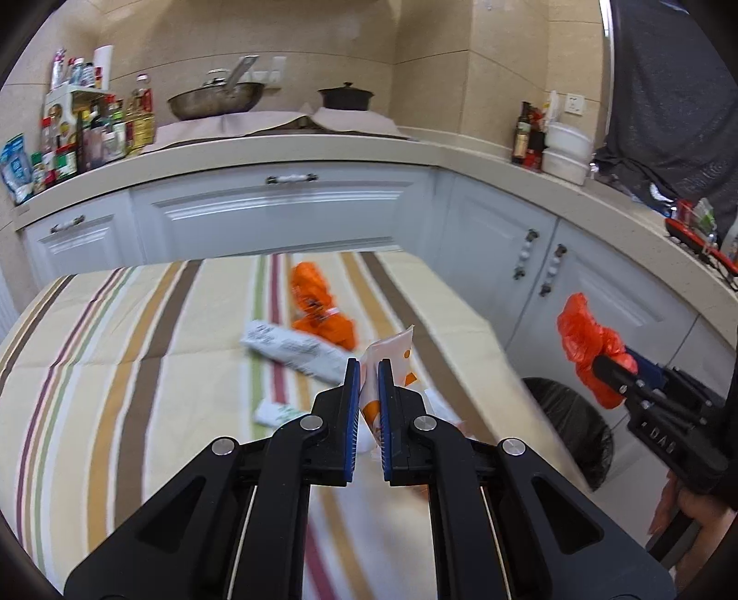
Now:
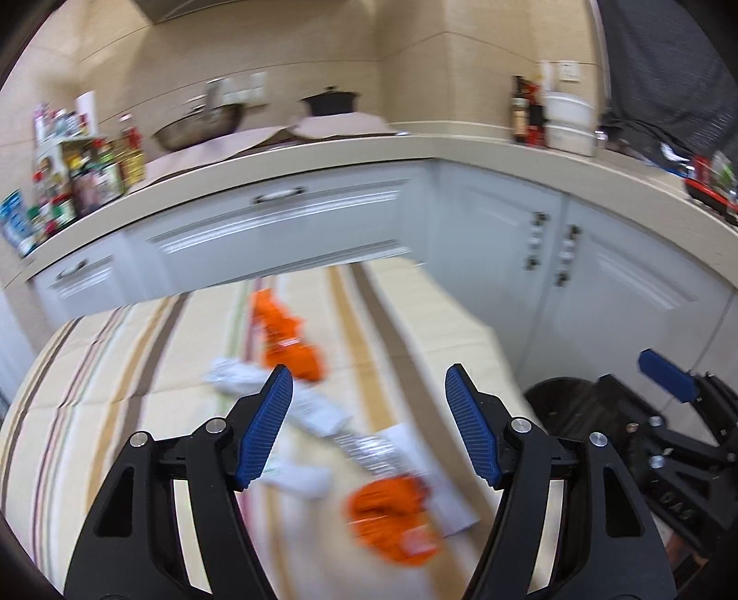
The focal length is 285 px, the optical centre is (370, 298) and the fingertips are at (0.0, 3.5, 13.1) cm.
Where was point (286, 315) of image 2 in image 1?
[327, 287]
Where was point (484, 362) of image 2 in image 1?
[489, 347]
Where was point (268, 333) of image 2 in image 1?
[306, 302]
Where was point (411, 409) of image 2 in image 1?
[433, 382]
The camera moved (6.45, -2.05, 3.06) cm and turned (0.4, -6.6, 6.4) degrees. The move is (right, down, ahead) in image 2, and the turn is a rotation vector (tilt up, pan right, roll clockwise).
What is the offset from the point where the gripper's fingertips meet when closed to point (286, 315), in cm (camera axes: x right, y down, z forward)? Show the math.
Same point in image 1: (327, 287)
Lens distortion: small
Corrected for the turn = (327, 287) rotated by (-0.4, 6.6, -6.4) degrees = (359, 292)
Parallax in x = 359 - 286 = 73 px
Pixels from centre = 359 - 370 = -11 px
Depth = (focal length * move right - pixels from centre * move ahead) / parallax = (285 * 6.45 - (-11) * 3.06) / 73 = (1838.25 - (-33.66)) / 73 = 1871.91 / 73 = 25.6 cm
Right of the camera ~ -7.8 cm
Down from the camera ~ 1.6 cm
Offset = (right, down, depth) - fingertips = (-7.8, 1.6, 25.6) - (0.0, 3.5, 13.1) = (-7.8, -1.9, 12.5) cm
Between the fingers? no
